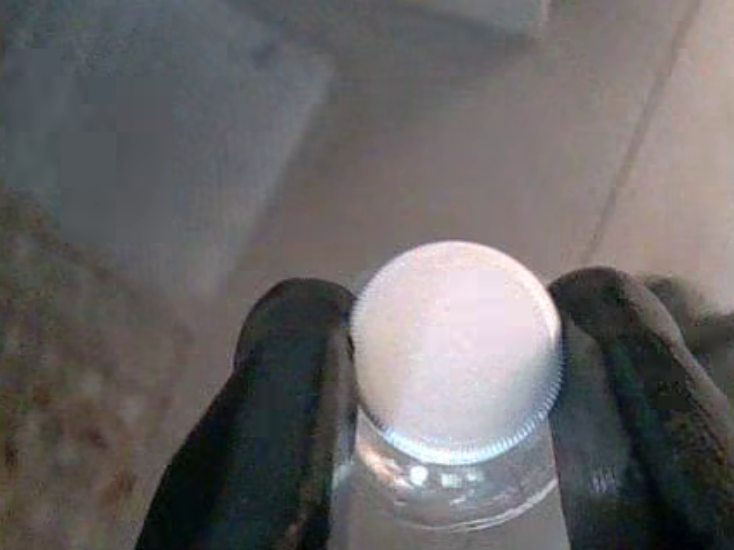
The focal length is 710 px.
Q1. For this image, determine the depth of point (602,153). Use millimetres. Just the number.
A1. 613

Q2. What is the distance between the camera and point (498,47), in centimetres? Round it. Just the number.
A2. 61

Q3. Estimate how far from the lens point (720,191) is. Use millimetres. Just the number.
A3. 596

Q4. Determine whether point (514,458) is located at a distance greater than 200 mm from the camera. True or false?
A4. false

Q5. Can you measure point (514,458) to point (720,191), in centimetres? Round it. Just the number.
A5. 59

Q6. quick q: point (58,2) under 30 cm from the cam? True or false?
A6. false

